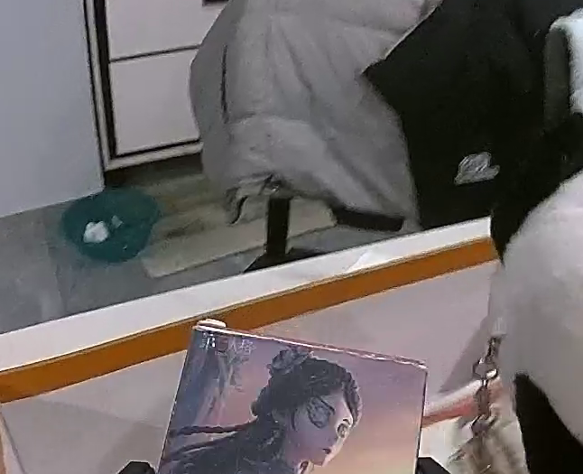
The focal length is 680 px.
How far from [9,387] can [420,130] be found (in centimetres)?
68.9

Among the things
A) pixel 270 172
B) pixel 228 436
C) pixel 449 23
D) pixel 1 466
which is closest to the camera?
pixel 228 436

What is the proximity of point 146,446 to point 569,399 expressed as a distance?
22.2 cm

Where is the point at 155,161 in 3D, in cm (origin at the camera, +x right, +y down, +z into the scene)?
(-42.2, -24.1, 207.1)

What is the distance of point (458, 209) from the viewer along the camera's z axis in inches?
34.04

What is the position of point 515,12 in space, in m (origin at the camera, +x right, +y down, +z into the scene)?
(0.279, -0.287, 0.781)

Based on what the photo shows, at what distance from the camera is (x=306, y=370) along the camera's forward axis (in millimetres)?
142

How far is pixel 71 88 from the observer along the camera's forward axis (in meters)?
1.709

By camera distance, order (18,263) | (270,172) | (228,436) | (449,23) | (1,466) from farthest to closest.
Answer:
(18,263)
(270,172)
(449,23)
(1,466)
(228,436)

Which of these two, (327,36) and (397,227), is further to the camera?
(397,227)

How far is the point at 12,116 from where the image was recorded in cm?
166.1

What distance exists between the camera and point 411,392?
14.2 centimetres

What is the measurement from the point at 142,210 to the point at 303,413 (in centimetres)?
174.9

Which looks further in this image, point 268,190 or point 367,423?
point 268,190

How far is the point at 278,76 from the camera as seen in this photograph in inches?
34.04

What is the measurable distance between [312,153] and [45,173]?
1.165 metres

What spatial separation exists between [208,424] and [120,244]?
1666mm

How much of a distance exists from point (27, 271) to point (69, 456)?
1.521m

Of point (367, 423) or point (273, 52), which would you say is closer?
point (367, 423)

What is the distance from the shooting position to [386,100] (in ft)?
2.778

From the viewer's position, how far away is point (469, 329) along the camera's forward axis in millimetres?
373

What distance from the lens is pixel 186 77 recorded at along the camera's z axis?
73.81 inches

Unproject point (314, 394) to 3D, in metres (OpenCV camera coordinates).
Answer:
(0.005, 0.033, 0.140)
